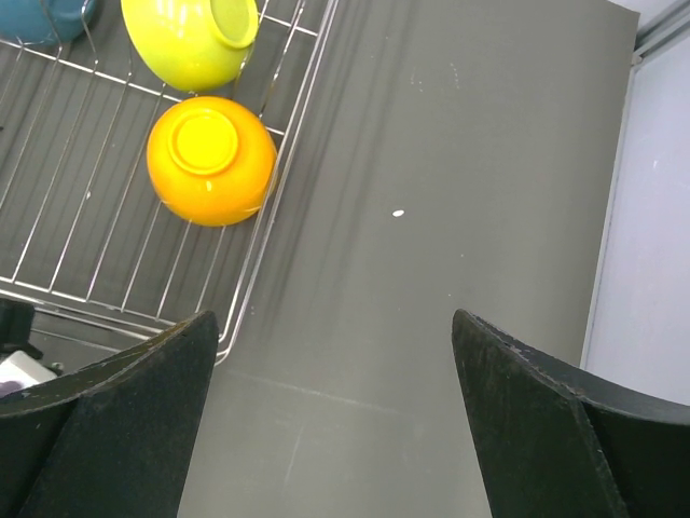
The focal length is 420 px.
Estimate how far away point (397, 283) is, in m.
0.419
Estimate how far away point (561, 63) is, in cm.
48.1
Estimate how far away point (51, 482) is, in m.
0.064
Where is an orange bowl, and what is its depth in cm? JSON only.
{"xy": [210, 160], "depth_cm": 32.5}
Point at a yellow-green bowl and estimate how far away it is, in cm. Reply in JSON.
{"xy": [194, 43], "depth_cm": 31.6}
